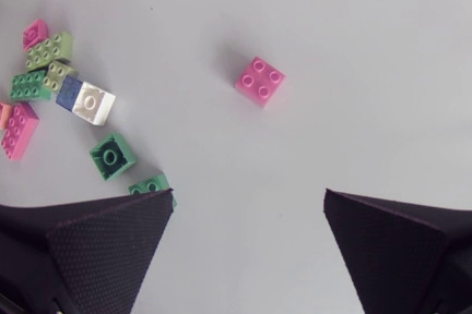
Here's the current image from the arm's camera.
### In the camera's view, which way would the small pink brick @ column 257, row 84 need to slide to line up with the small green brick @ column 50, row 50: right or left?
left

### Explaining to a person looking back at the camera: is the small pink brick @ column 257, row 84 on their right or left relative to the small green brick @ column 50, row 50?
left

